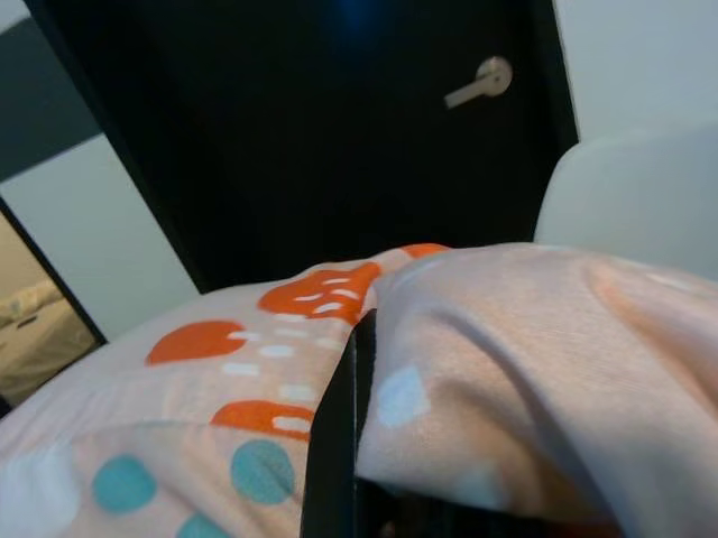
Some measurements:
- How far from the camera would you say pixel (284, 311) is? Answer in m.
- 0.120 metres.
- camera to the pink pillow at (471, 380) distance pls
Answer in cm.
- 6.0 centimetres.
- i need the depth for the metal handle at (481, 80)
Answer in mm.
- 867 millimetres.
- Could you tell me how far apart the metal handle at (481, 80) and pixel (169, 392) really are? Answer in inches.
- 35.5 inches.
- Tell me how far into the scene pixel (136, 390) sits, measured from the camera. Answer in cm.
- 9.7 centimetres.
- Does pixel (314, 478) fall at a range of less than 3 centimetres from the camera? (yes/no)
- No.
